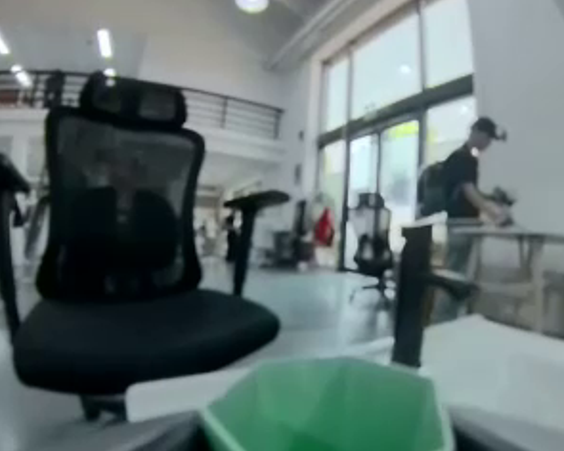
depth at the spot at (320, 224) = 4.78 m.
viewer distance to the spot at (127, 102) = 0.88 m.
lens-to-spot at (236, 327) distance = 0.53 m.
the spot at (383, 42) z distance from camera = 4.34 m.
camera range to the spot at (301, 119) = 5.92 m.
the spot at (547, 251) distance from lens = 1.79 m.
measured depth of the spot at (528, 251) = 1.32 m.
